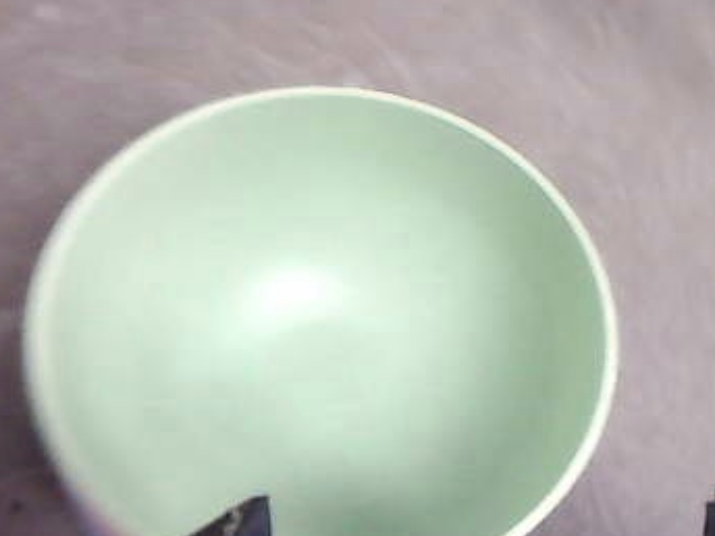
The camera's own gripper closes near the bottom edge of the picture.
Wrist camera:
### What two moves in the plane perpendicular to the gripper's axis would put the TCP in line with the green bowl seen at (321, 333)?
The gripper should go 6.2 cm left and 4.9 cm down.

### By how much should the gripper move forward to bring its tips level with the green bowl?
Roughly 20.7 cm ahead of the tips.

